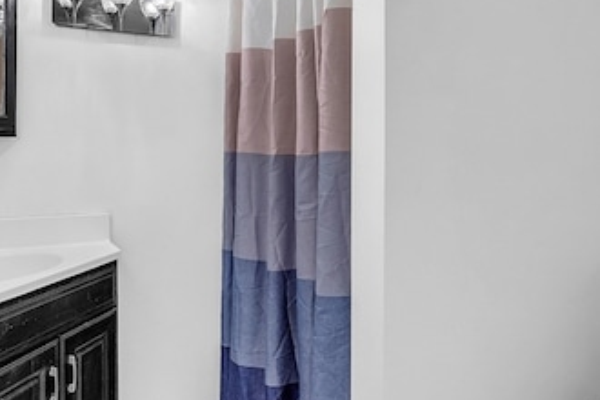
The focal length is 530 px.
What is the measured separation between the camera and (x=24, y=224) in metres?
2.09

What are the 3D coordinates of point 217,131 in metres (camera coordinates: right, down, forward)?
(-0.39, -0.33, 2.49)

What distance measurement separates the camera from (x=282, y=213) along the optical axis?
209cm

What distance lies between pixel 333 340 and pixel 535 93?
39.8 inches

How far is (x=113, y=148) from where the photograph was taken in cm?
226

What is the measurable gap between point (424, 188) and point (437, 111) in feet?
0.71

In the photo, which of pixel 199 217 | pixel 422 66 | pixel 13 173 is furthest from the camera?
pixel 199 217

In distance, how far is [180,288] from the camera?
2.49 meters

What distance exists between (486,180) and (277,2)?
1046mm

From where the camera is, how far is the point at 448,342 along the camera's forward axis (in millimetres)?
1575

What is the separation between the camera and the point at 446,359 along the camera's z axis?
1578 mm

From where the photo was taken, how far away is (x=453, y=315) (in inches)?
62.2

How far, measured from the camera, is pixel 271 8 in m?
2.09

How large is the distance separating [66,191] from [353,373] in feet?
4.49

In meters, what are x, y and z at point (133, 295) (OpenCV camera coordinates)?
(-0.73, 0.40, 2.38)

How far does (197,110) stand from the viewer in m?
2.43

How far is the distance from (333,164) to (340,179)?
52mm

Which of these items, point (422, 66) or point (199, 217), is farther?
point (199, 217)

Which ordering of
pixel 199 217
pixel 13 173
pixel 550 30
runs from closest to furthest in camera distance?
pixel 550 30 < pixel 13 173 < pixel 199 217

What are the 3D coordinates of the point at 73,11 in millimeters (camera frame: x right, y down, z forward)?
(-928, -773, 2068)

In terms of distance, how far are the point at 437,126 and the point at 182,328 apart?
1.60 meters

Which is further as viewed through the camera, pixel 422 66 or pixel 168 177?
pixel 168 177

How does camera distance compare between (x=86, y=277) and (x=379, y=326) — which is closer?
(x=379, y=326)
